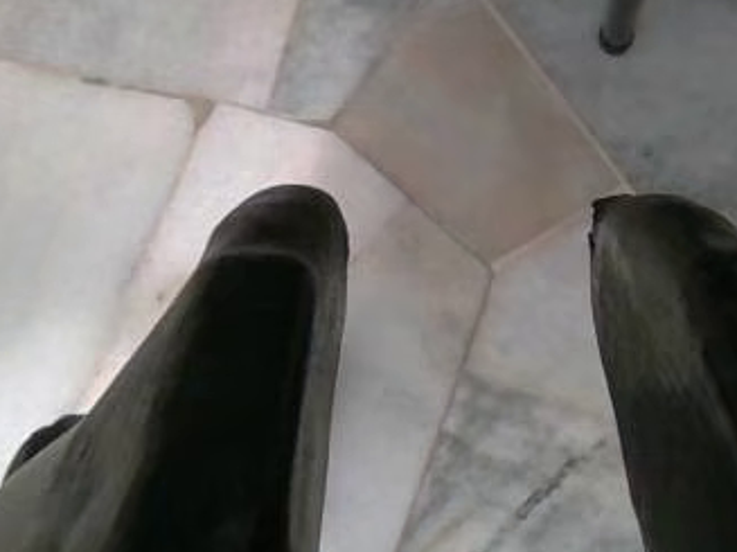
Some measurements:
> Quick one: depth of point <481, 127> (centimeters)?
Approximately 64.3 cm
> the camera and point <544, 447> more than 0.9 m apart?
No
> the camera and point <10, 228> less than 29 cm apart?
No
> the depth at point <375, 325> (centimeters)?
Approximately 66.1 cm
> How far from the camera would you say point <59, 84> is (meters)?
Approximately 0.633 m
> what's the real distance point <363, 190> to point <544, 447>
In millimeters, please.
Approximately 230 mm
